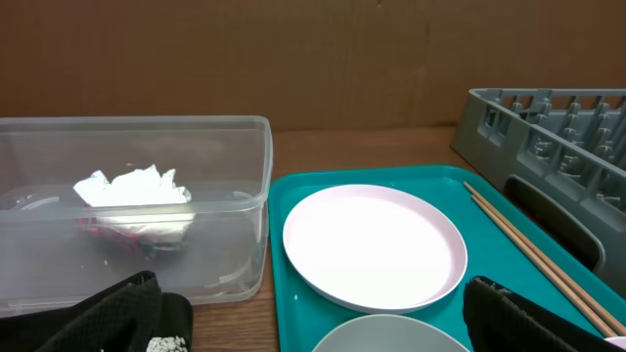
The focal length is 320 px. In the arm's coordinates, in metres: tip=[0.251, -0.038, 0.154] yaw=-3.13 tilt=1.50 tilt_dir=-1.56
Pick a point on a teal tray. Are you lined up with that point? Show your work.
Teal tray: at (309, 314)
Where the gripper would land if lowered straight down: below the image
Gap right in the image ≈ 0.004 m
Gap up in the image ≈ 0.110 m
Image right, in the arm's axes = (cos(yaw), sin(yaw)) = (cos(-3.13), sin(-3.13)) = (-1.000, -0.012)
Image up, in the arm's axes = (-sin(yaw), cos(yaw)) = (0.012, -1.000)
Move = gap right × image right + gap up × image up = 0.004 × (-1.000, -0.012) + 0.110 × (0.012, -1.000) = (-0.003, -0.110) m
New position = tip + move = (0.251, -0.038) + (-0.003, -0.110) = (0.248, -0.148) m
Distance to move = √((-0.003)² + (-0.110)²) = 0.110 m
Lined up (within 0.02 m)? 0.110 ≥ 0.02, so no
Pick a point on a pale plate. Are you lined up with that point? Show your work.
Pale plate: at (377, 250)
Where the gripper would land if lowered straight down: below the image
Gap right in the image ≈ 0.074 m
Gap up in the image ≈ 0.185 m
Image right, in the arm's axes = (cos(yaw), sin(yaw)) = (cos(-3.13), sin(-3.13)) = (-1.000, -0.012)
Image up, in the arm's axes = (-sin(yaw), cos(yaw)) = (0.012, -1.000)
Move = gap right × image right + gap up × image up = 0.074 × (-1.000, -0.012) + 0.185 × (0.012, -1.000) = (-0.072, -0.186) m
New position = tip + move = (0.251, -0.038) + (-0.072, -0.186) = (0.179, -0.224) m
Distance to move = √((-0.072)² + (-0.186)²) = 0.199 m
Lined up (within 0.02 m)? 0.199 ≥ 0.02, so no
